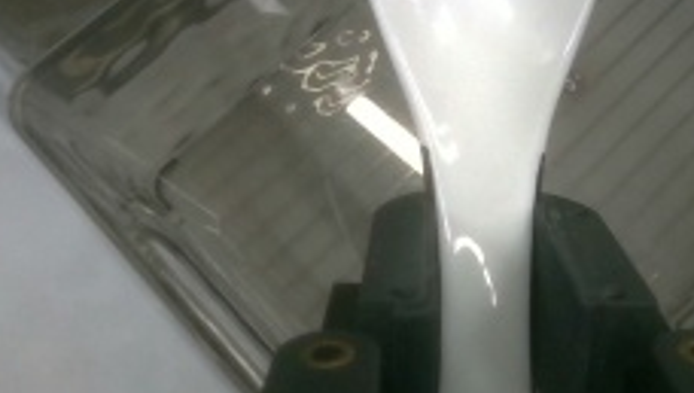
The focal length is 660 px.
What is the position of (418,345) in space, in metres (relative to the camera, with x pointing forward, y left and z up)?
(0.068, -0.008, -0.016)

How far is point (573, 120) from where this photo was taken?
0.218 meters

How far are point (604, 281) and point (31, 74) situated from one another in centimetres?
13.6

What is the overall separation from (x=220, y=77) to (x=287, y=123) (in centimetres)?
2.8

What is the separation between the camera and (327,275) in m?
0.215

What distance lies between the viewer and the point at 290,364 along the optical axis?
0.064 metres

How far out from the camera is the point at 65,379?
21.9 centimetres

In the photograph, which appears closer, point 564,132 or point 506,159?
point 506,159

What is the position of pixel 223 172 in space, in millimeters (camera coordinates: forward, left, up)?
(227, 40, 8)

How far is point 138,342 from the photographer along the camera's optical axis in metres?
0.219

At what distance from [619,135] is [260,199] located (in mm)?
122

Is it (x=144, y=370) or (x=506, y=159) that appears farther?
(x=144, y=370)

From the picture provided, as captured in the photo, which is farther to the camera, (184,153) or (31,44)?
(184,153)

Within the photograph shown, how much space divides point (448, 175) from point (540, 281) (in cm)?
1.8

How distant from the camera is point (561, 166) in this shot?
0.705 ft

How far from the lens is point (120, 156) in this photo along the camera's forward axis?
0.204 metres

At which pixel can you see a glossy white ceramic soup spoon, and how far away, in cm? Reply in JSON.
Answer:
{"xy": [482, 19], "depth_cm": 8.7}

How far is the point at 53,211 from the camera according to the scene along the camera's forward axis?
0.764 ft
